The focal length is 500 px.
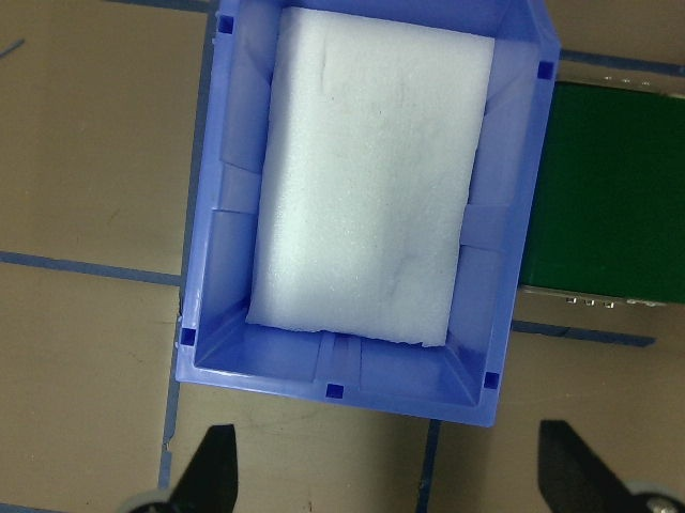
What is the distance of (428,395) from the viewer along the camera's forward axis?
0.318 metres

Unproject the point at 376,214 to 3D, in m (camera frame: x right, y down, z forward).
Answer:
(0.025, -0.036, 0.405)

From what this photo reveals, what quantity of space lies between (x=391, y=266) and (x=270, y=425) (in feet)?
0.613

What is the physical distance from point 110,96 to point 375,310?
0.295 m

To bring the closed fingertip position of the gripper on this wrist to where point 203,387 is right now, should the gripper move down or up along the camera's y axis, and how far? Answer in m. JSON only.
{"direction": "down", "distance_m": 0.060}

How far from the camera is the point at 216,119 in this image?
0.981 feet

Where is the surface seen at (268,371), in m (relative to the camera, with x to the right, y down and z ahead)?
(-0.050, 0.073, 0.322)

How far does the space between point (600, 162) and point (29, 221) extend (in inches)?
18.73

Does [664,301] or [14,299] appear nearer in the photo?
[664,301]

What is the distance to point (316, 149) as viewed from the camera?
402 mm

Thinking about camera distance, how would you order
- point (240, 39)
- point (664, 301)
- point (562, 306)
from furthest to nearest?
point (562, 306) > point (664, 301) > point (240, 39)

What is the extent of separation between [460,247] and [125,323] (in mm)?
303

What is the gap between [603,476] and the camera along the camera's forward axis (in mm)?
114

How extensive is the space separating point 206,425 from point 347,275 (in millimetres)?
196

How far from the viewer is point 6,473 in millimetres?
460

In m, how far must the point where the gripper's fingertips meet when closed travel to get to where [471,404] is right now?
0.169

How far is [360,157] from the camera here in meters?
0.402

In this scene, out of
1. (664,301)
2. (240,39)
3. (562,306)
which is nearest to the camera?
(240,39)

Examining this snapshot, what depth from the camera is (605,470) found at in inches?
4.61

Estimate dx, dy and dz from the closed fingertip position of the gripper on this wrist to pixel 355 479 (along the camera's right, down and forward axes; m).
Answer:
(-0.003, 0.146, 0.297)

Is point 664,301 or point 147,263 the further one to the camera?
point 147,263

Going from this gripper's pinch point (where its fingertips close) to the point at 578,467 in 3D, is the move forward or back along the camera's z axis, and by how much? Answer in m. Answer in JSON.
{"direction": "back", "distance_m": 0.041}

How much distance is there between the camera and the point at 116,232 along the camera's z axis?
1.448 ft

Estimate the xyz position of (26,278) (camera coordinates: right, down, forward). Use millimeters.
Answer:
(-287, 18, 446)

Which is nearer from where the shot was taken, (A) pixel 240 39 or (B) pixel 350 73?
(A) pixel 240 39

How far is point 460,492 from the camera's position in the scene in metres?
0.457

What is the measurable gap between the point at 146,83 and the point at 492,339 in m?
0.355
